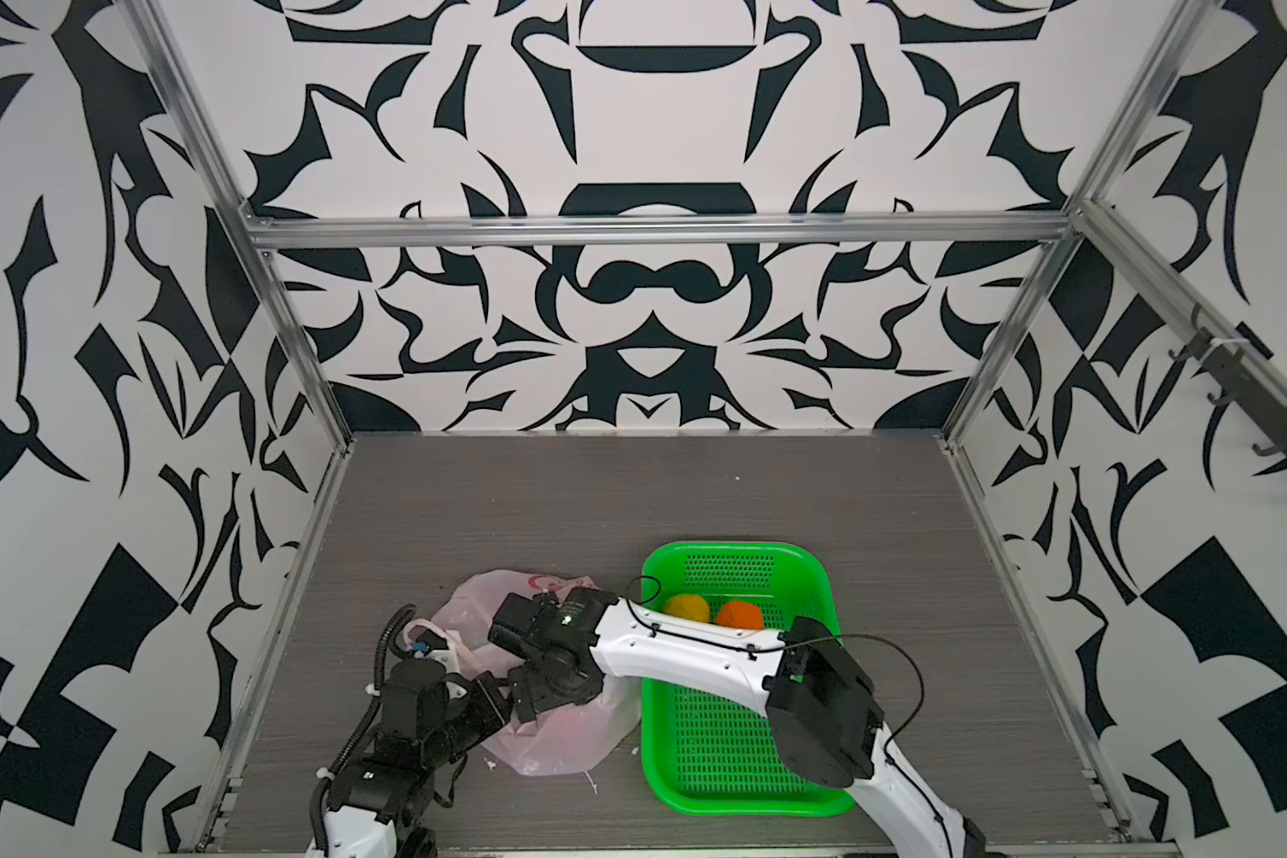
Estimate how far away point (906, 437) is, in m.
1.269
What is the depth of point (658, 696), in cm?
81.9
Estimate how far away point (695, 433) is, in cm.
128.3
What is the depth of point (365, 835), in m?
0.559
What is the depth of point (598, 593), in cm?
65.7
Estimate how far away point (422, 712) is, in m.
0.656
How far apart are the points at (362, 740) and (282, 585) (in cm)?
54.5
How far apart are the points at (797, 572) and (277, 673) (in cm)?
78.6
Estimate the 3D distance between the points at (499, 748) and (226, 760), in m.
0.403
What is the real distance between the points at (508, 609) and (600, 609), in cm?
12.1
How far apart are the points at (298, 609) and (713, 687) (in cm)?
75.6
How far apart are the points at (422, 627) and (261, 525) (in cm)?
42.5
